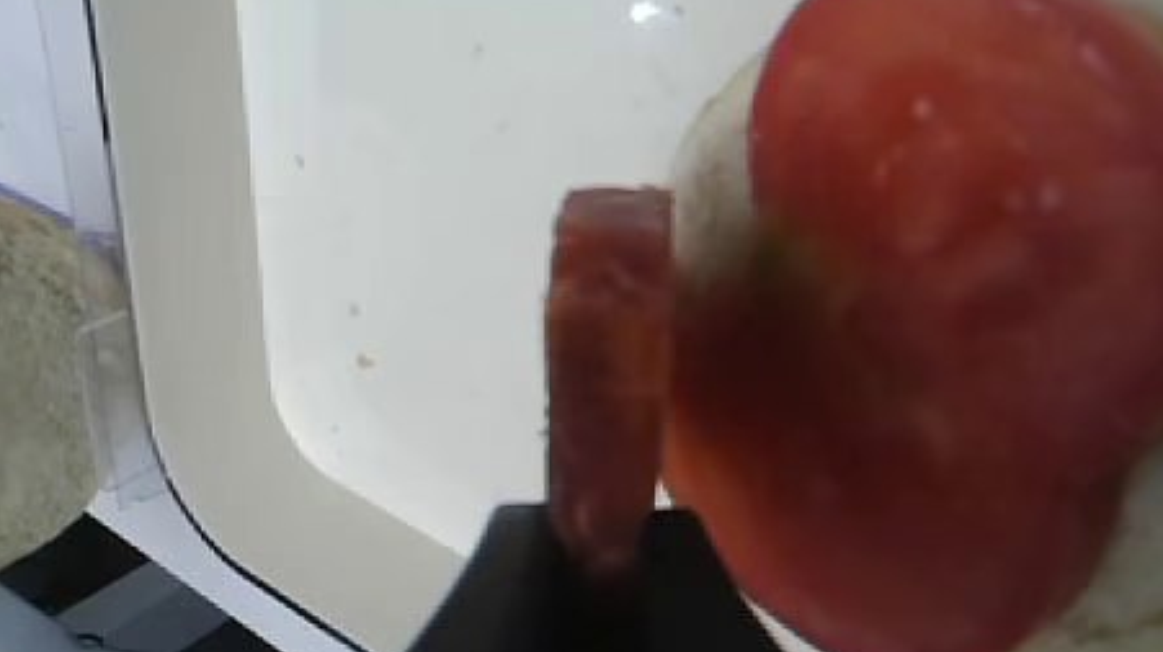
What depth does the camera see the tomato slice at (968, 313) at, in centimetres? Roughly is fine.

Roughly 13 centimetres.

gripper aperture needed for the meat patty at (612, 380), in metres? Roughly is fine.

0.01 metres, roughly.

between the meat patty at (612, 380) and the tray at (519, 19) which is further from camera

The tray is further.

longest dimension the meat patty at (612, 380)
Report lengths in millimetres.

About 39 millimetres, I think.

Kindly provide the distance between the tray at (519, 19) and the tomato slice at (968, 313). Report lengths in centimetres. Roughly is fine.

Around 9 centimetres, point to point.

